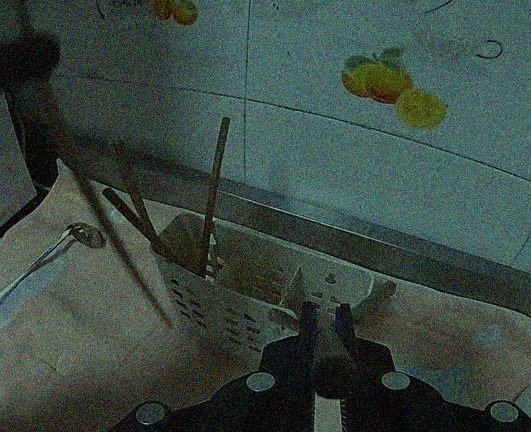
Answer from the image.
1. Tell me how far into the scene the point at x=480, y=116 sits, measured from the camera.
259 millimetres
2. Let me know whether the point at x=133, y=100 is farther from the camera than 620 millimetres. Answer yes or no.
no
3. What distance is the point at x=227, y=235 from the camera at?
341 millimetres
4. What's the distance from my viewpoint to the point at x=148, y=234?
291 millimetres
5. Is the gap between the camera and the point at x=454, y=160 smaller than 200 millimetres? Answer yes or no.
no
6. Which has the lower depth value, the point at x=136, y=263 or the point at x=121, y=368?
the point at x=121, y=368
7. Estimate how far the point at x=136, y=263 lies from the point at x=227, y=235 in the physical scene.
205 millimetres
